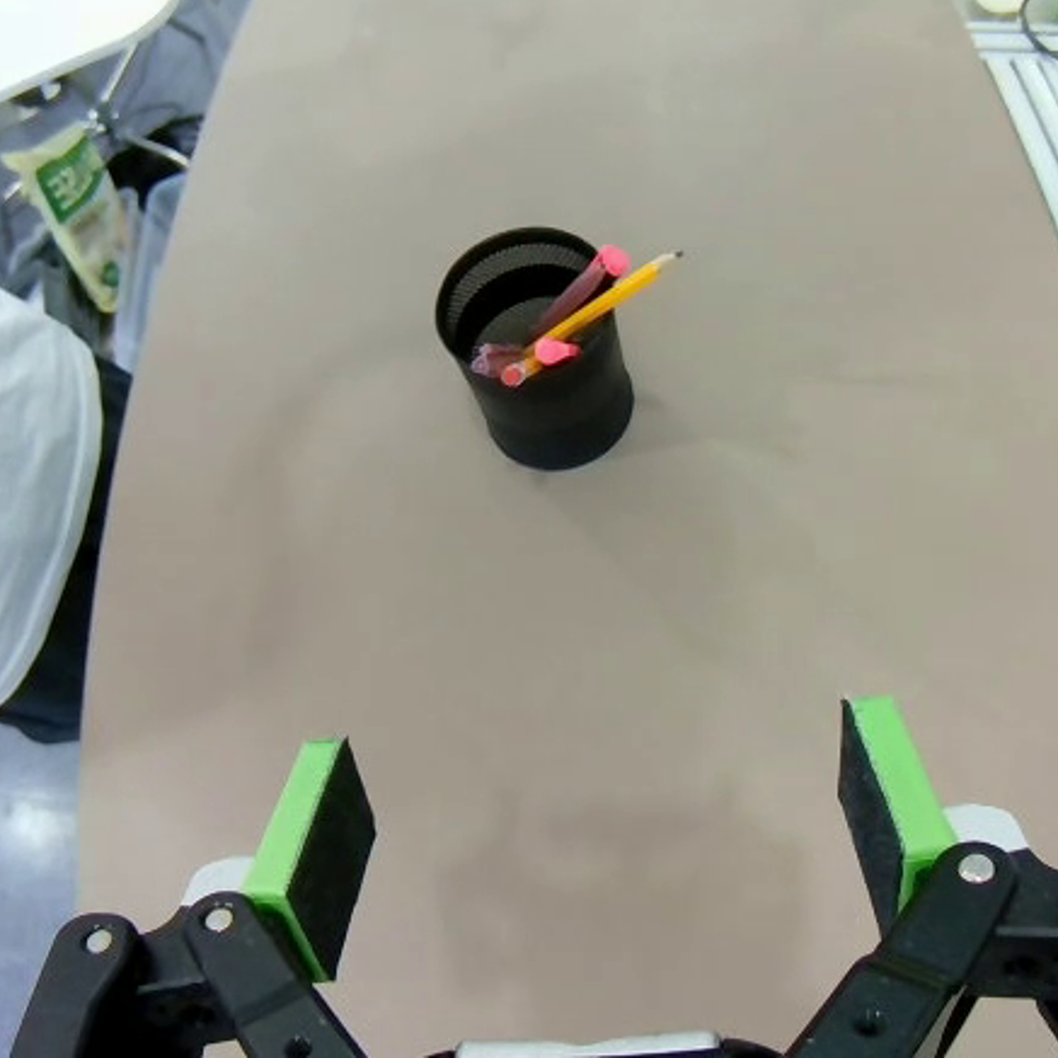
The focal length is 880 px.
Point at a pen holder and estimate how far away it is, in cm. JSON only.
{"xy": [553, 422], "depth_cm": 41.7}
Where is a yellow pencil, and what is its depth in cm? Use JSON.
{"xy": [623, 289], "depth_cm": 35.4}
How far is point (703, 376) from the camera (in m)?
0.473
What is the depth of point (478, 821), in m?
0.401
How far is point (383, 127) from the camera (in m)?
0.582
